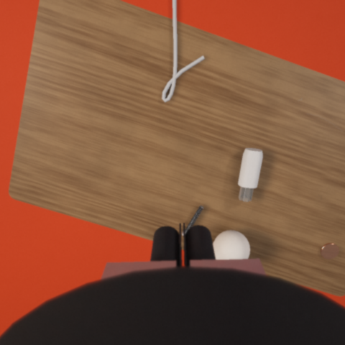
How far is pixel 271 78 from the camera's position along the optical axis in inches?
10.60

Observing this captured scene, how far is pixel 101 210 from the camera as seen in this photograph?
12.47 inches

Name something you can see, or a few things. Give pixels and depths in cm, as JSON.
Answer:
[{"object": "plug", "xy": [249, 172], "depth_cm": 28.3}, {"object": "bulb", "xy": [231, 246], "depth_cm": 28.6}, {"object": "bolt", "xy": [194, 219], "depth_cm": 30.9}]

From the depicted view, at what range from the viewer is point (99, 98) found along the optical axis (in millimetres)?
281

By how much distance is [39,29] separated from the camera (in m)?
0.266

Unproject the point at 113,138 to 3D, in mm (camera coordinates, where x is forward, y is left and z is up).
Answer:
(293, 57, 33)

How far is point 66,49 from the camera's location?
0.884 feet

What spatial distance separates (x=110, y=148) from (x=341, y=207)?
0.243 metres

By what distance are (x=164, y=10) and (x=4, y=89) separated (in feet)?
0.540

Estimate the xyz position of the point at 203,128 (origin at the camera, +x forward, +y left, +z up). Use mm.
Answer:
(286, -29, 42)

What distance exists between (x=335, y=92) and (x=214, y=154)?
12.3 cm

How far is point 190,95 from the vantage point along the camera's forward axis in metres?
0.277

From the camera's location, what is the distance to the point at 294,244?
1.049 feet

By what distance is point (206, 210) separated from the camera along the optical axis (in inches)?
12.28

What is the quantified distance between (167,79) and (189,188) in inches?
4.27
